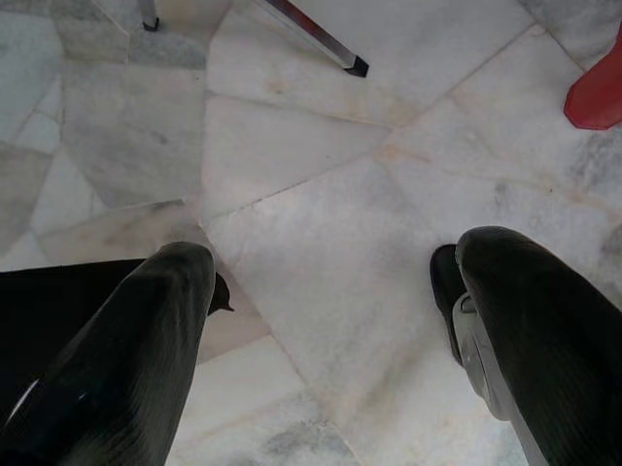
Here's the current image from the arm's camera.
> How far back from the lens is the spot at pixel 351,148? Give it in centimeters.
Around 65.0cm.
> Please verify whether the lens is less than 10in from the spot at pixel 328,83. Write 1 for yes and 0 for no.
0
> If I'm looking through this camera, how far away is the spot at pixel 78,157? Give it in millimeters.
Around 760mm.
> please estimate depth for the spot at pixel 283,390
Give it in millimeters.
Around 663mm.
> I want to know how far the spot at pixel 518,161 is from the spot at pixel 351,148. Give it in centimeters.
Around 25.8cm.
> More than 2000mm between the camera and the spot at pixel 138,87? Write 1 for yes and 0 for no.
0
